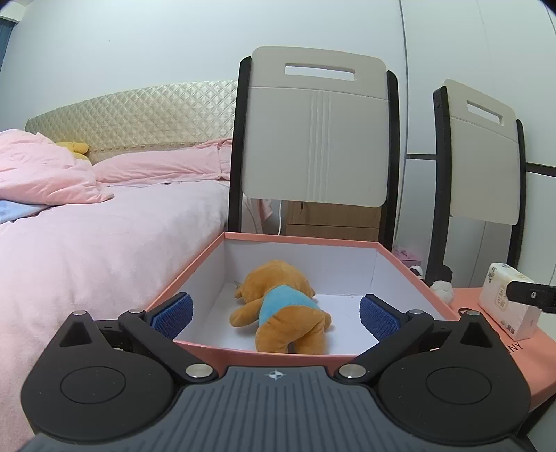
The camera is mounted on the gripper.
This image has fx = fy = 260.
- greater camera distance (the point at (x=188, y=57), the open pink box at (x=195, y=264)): The point at (x=188, y=57)
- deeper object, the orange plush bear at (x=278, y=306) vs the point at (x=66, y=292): The orange plush bear at (x=278, y=306)
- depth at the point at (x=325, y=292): 19.2 inches
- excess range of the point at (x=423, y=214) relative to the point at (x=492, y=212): 26.1 inches
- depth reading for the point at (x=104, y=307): 6.4 inches
